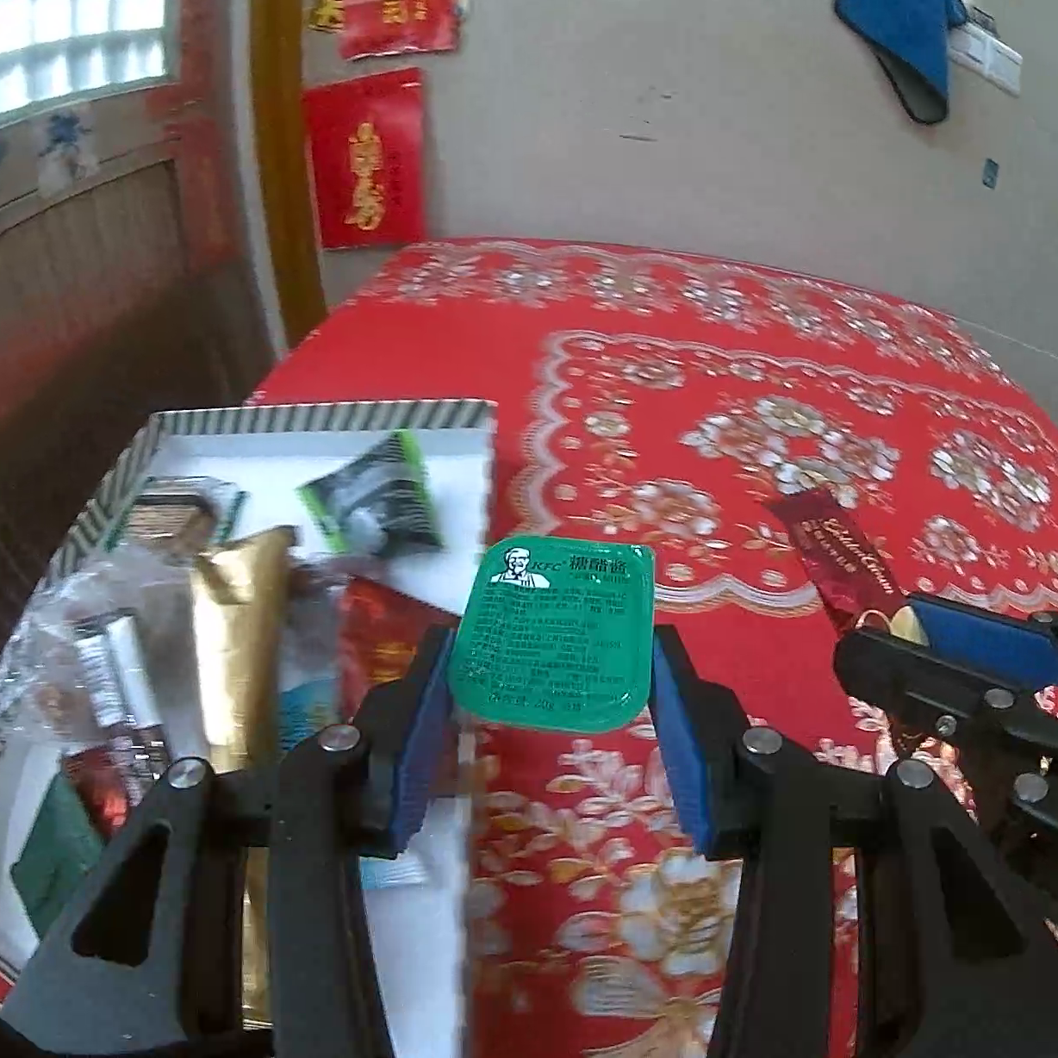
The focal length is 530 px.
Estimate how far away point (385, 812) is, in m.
0.07
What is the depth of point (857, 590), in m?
0.12
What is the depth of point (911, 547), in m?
0.26
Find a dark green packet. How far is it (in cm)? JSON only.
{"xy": [374, 507], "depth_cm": 22.3}
